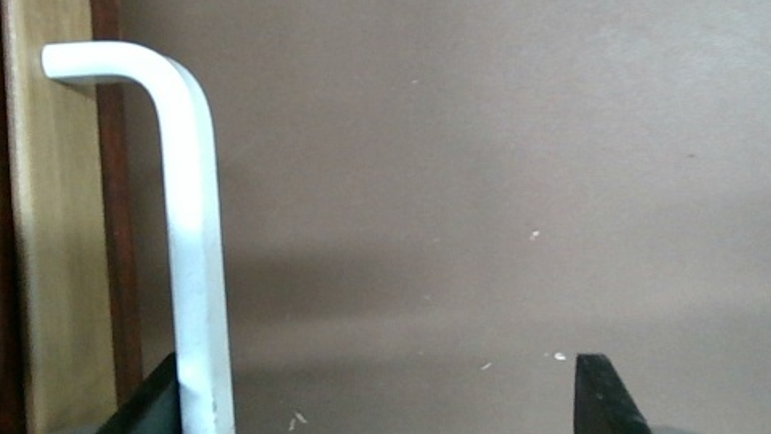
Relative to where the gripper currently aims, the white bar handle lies 0.072 meters left and 0.085 meters up.
